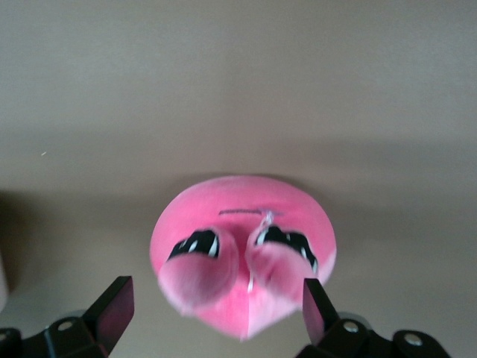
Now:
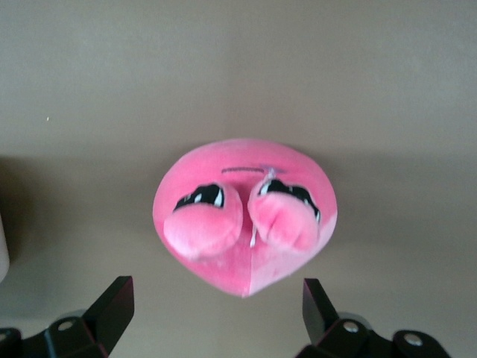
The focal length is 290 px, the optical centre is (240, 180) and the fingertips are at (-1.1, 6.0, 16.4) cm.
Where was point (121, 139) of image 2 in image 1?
[118, 172]
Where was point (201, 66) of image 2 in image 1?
[198, 103]
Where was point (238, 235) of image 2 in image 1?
[233, 284]
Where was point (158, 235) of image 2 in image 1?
[154, 274]
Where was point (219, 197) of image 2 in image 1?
[214, 245]
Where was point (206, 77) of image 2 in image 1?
[203, 113]
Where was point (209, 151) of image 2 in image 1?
[206, 190]
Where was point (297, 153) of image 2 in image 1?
[295, 189]
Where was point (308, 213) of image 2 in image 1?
[304, 265]
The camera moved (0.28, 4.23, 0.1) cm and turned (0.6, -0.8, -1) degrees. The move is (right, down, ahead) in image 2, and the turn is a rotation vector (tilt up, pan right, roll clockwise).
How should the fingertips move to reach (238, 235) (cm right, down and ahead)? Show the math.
Same point in image 1: (233, 284)
Lens distortion: small
With the camera's turn undone = (233, 284) rotated by (-0.6, 0.8, 1) degrees = (235, 287)
Parallax in y = 287 - 235 = 52 px
Pixels from centre = 287 - 180 = 107 px
Depth = (focal length · move down - pixels from centre · move ahead) / parallax = (290 · 4.23 - 107 · 0.1) / 52 = (1226.7 - 10.7) / 52 = 1216 / 52 = 23.4 cm
Right of the camera = (x - centre x) · depth / focal length = (238 - 240) · 23.4 / 290 = -0.2 cm
Down from the camera = (y - centre y) · depth / focal length = (235 - 180) · 23.4 / 290 = 4.4 cm
From the fingertips = (right, down, depth) - fingertips = (-0.2, 4.4, 23.4) - (-1.1, 6.0, 16.4) = (0.9, -1.6, 7.0) cm
Between the fingers? no
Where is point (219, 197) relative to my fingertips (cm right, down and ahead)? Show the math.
Same point in image 1: (214, 245)
Lens distortion: small
With the camera's turn undone = (214, 245) rotated by (-0.6, 0.8, 1) degrees = (217, 248)
Parallax in y = 248 - 197 = 51 px
Pixels from centre = 248 - 180 = 68 px
Depth = (focal length · move down - pixels from centre · move ahead) / parallax = (290 · 4.23 - 68 · 0.1) / 51 = (1226.7 - 6.8) / 51 = 1219.9 / 51 = 23.9 cm
Right of the camera = (x - centre x) · depth / focal length = (219 - 240) · 23.9 / 290 = -1.7 cm
Down from the camera = (y - centre y) · depth / focal length = (197 - 180) · 23.9 / 290 = 1.4 cm
From the fingertips = (right, down, depth) - fingertips = (-1.7, 1.4, 23.9) - (-1.1, 6.0, 16.4) = (-0.6, -4.6, 7.5) cm
Between the fingers? no
